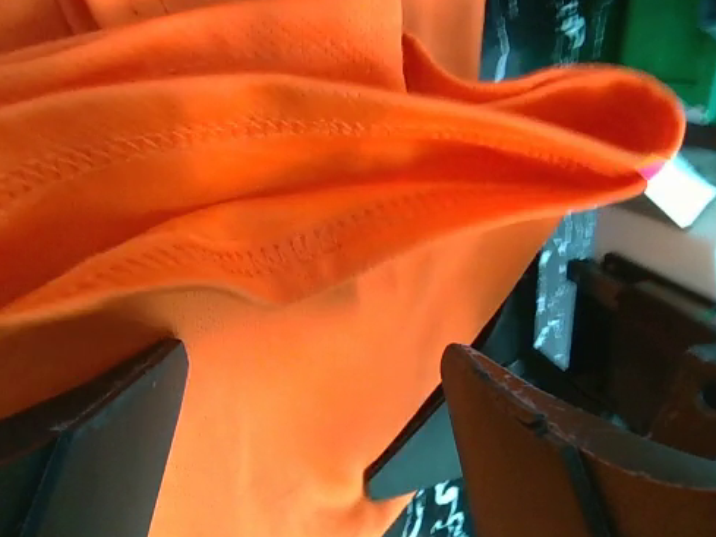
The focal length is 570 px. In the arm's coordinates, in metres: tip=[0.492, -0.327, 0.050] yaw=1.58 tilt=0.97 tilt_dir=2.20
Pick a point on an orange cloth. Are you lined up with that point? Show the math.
Orange cloth: at (259, 182)
Going straight down, the gripper lands at: (248, 328)
Offset right in the picture ≈ -0.014 m
Offset up in the picture ≈ 0.046 m
Picture right, in the arm's axes = (cos(yaw), sin(yaw)) = (cos(1.58), sin(1.58)) = (-0.009, 1.000)
Picture up, in the arm's axes = (-sin(yaw), cos(yaw)) = (-1.000, -0.009)
Move = offset right × picture right + offset up × picture up = -0.014 × (-0.009, 1.000) + 0.046 × (-1.000, -0.009) = (-0.046, -0.014) m
Goal = tip + move = (0.492, -0.327) + (-0.046, -0.014) = (0.446, -0.341) m
Length of the move = √((-0.046)² + (-0.014)²) = 0.048 m
Lined up (within 0.02 m)? 0.048 ≥ 0.02, so no
